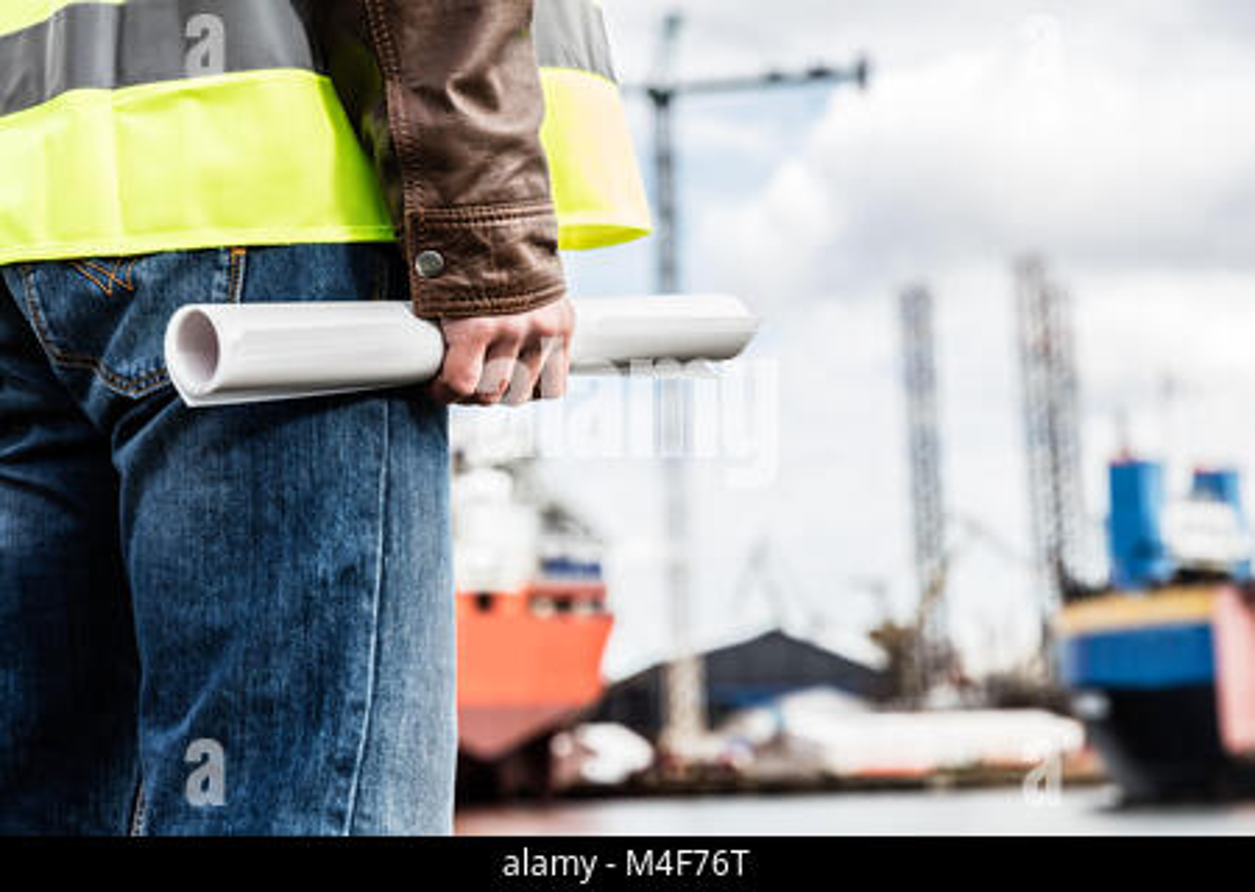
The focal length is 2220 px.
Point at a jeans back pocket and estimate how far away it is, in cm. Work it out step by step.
Position in the image: (121, 310)
Endpoints: (40, 335), (238, 277)
Apparent span = √((238 − 40)² + (335 − 277)²) = 206 px
Physical span ≈ 15.2 cm
Depth = focal length × physical span ÷ apparent span = 2220 × 15.2 ÷ 206 = 163.8 cm
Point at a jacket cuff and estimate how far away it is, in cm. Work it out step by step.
Position in the image: (483, 260)
Endpoints: (408, 266), (556, 255)
Apparent span = √((556 − 408)² + (266 − 255)²) = 148 px
Physical span ≈ 10.8 cm
Depth = focal length × physical span ÷ apparent span = 2220 × 10.8 ÷ 148 = 162.0 cm
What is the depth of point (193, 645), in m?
1.613
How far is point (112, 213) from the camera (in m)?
1.628
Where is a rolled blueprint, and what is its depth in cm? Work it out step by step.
Position in the image: (416, 347)
Endpoints: (165, 358), (757, 324)
Apparent span = √((757 − 165)² + (358 − 324)²) = 593 px
Physical span ≈ 42.7 cm
Depth = focal length × physical span ÷ apparent span = 2220 × 42.7 ÷ 593 = 159.9 cm
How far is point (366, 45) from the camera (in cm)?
162.7
